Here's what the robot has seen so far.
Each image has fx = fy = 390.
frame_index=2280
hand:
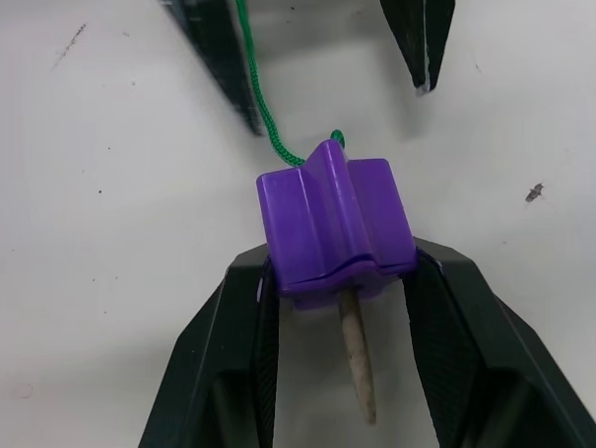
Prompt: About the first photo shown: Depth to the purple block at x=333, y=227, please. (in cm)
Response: Around 7.8 cm

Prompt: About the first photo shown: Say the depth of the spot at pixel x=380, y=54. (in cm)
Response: Around 12.6 cm

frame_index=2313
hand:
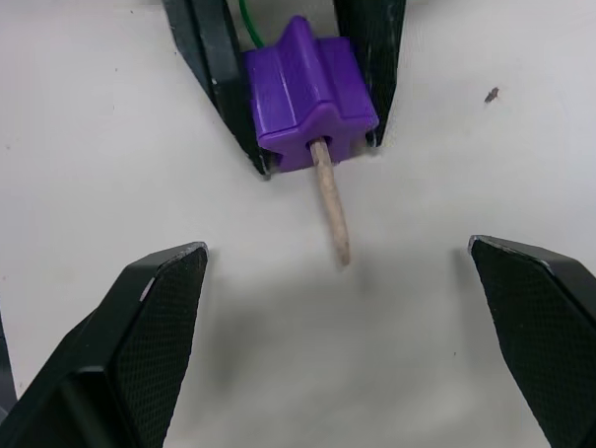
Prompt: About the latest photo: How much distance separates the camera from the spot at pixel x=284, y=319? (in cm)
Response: Around 10.8 cm

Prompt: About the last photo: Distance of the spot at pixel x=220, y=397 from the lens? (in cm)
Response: Around 10.1 cm

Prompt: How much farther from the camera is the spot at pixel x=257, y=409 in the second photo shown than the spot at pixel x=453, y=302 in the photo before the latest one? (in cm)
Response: 3.5 cm

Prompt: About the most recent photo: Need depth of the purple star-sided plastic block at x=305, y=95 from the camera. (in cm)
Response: Around 9.6 cm

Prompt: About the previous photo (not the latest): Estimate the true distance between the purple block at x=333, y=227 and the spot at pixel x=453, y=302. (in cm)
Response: Around 2.6 cm

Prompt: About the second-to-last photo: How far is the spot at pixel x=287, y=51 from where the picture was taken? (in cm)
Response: Around 12.7 cm

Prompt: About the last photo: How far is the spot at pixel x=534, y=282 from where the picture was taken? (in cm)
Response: Around 7.3 cm

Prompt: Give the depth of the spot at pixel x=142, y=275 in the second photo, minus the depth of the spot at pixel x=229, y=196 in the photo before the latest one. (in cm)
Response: -3.9 cm

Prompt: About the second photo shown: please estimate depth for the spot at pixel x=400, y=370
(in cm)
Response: Around 10.4 cm

